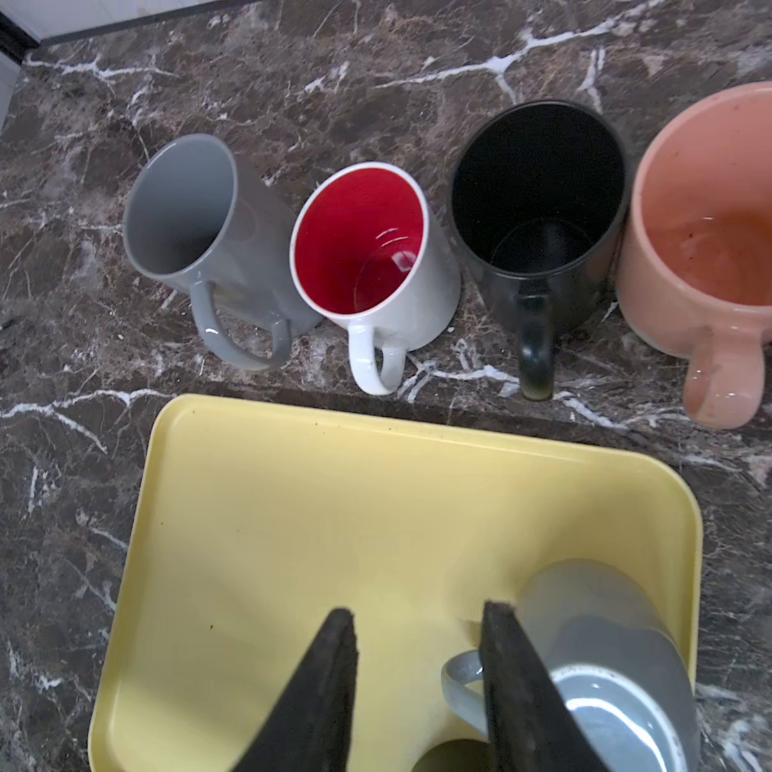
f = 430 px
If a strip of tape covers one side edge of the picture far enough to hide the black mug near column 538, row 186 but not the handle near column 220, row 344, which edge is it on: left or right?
right
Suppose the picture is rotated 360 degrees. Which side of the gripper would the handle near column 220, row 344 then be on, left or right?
left
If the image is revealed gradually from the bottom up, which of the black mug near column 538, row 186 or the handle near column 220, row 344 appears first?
the handle
